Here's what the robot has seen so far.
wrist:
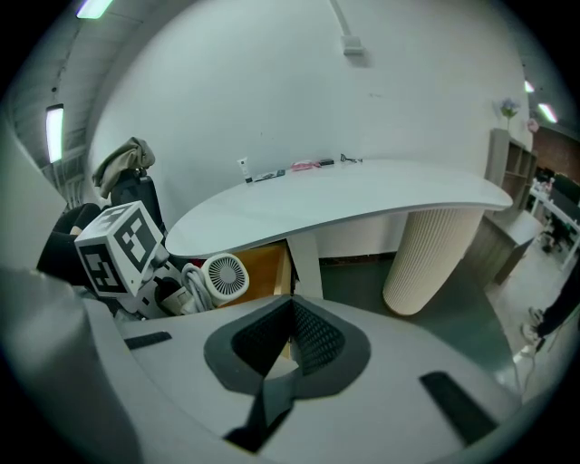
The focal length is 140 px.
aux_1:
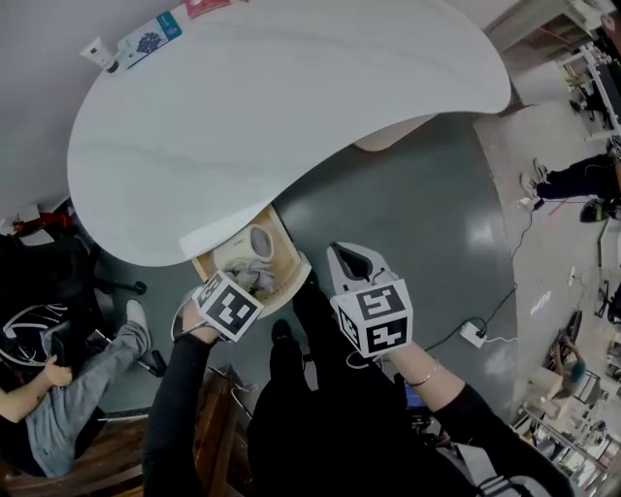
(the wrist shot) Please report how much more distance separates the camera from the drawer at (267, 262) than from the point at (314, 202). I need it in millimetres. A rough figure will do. ~149 millimeters
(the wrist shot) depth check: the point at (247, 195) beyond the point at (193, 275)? yes
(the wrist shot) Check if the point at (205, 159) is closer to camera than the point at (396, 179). no
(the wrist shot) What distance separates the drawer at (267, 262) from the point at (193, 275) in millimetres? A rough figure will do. ~290 millimeters
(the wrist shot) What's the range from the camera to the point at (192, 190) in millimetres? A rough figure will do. ~822 millimeters
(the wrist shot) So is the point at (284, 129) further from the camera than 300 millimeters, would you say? yes
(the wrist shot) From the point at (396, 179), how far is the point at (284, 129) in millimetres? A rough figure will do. ~535 millimeters
